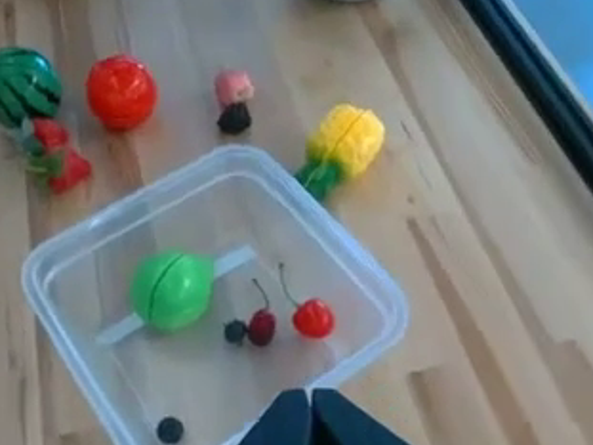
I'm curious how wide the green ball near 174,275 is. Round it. roughly 5 centimetres
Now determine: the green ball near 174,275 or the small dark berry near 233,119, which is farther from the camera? the small dark berry
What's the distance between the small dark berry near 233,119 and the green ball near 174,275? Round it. roughly 17 centimetres
